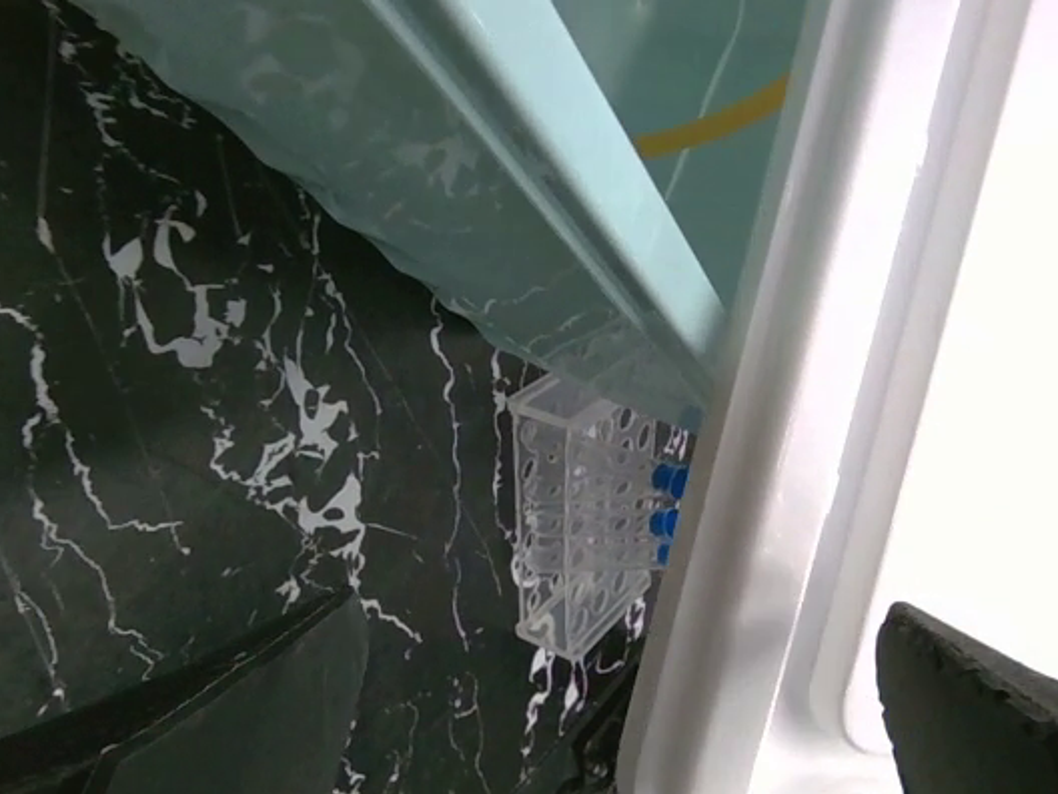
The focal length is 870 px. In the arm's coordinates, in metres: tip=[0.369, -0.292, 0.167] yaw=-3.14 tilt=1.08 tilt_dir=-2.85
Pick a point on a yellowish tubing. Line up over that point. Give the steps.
Yellowish tubing: pixel (744, 105)
Going straight down, the gripper lands at: (612, 592)
Offset right in the image ≈ 0.246 m
Offset up in the image ≈ 0.026 m
Image right, in the arm's axes = (cos(yaw), sin(yaw)) = (cos(-3.14), sin(-3.14)) = (-1.000, -0.002)
Image up, in the arm's axes = (-sin(yaw), cos(yaw)) = (0.002, -1.000)
Move = offset right · image right + offset up · image up = 0.246 · (-1.000, -0.002) + 0.026 · (0.002, -1.000) = (-0.246, -0.026) m
New position = tip + move = (0.369, -0.292) + (-0.246, -0.026) = (0.123, -0.318) m
Distance to move = √((-0.246)² + (-0.026)²) = 0.247 m
Lined up before moving (within 0.02 m)? 0.247 ≥ 0.02, so no
